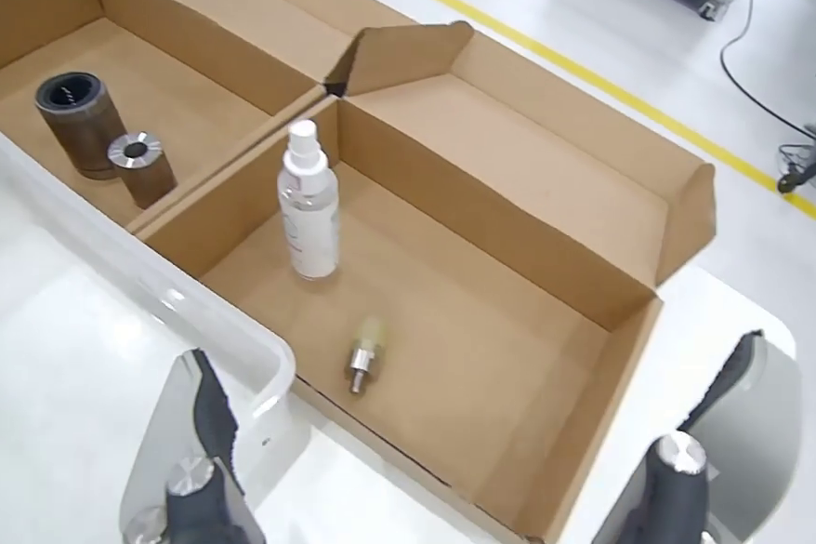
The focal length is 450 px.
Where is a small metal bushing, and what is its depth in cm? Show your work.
Position in the image: (139, 170)
Endpoints: (122, 179), (164, 153)
Size in pixels = sqrt((164 - 122)**2 + (179 - 153)**2) = 49 px
True size ~ 3.8 cm
Distance from the camera = focal length * true size / size in pixels = 450 * 3.8 / 49 = 34.9 cm
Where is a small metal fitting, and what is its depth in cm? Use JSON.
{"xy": [362, 353], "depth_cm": 32.6}
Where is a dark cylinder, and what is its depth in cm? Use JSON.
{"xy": [76, 126], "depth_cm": 32.3}
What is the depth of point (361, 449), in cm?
31.9
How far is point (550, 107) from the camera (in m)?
0.510
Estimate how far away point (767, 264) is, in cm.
138.4
